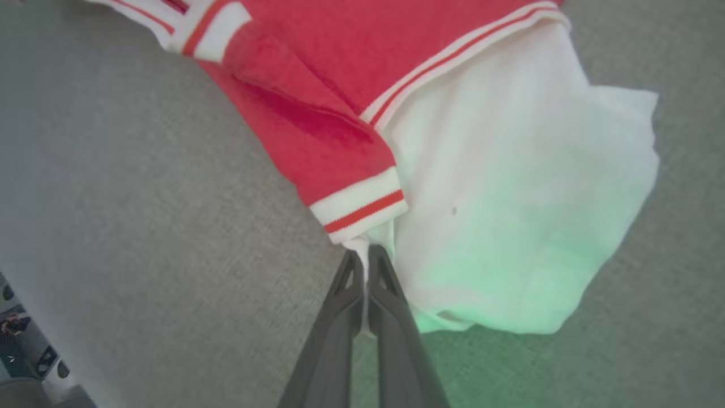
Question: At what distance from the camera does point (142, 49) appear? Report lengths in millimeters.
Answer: About 144 mm from the camera.

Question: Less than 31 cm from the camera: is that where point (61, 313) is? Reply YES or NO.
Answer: YES

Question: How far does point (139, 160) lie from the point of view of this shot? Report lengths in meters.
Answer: It's about 0.138 m away.

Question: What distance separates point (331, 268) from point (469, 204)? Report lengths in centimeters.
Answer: About 6.1 cm, straight-line.

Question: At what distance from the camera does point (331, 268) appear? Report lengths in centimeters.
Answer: Roughly 11.9 cm from the viewpoint.

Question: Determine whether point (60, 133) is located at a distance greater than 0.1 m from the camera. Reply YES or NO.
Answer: YES

